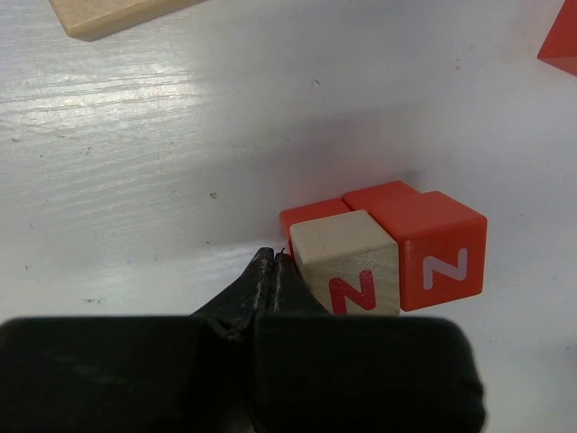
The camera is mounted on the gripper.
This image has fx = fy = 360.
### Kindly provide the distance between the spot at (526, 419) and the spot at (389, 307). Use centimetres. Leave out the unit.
22.1

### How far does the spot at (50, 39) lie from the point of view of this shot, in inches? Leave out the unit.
4.9

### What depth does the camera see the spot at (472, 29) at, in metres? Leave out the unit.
0.146

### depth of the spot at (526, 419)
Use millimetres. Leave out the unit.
249

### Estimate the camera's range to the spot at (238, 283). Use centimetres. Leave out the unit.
10.4

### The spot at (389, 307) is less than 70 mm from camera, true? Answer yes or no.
no

